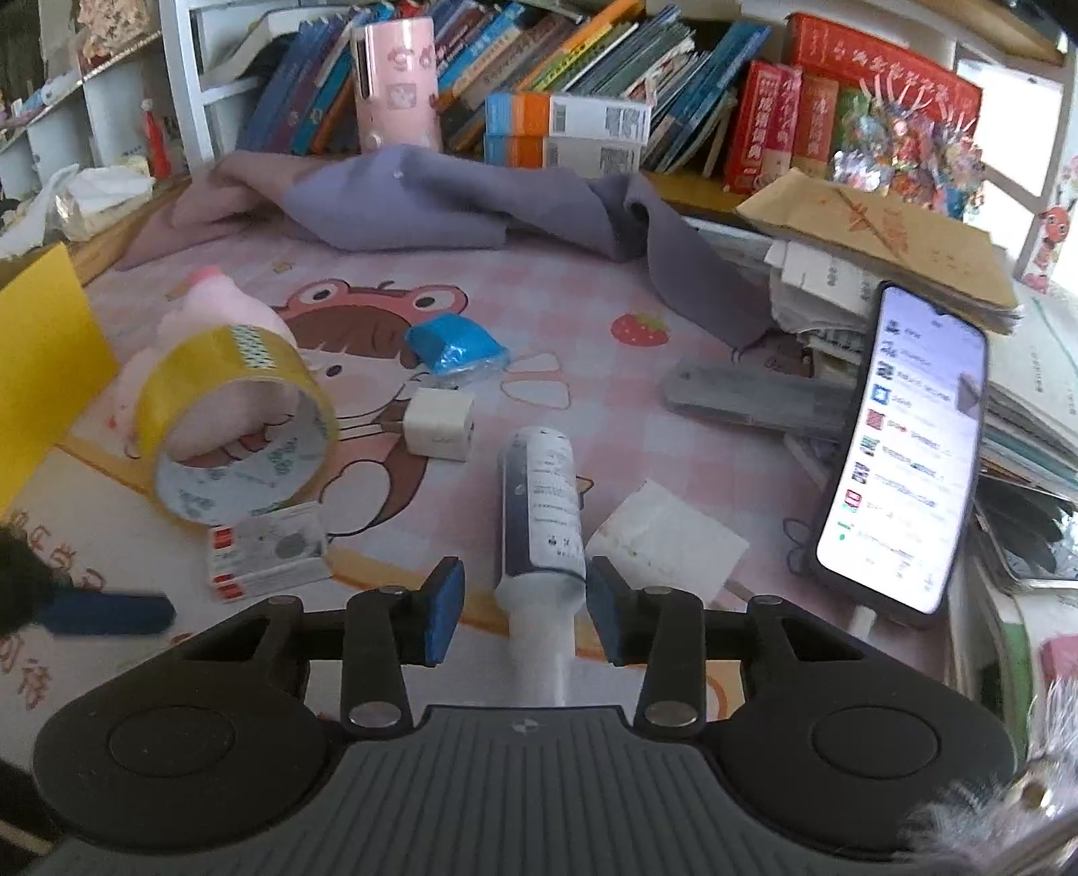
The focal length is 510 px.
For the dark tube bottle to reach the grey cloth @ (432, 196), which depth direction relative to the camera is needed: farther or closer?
farther
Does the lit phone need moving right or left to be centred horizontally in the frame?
left
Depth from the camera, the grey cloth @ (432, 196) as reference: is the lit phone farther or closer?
closer
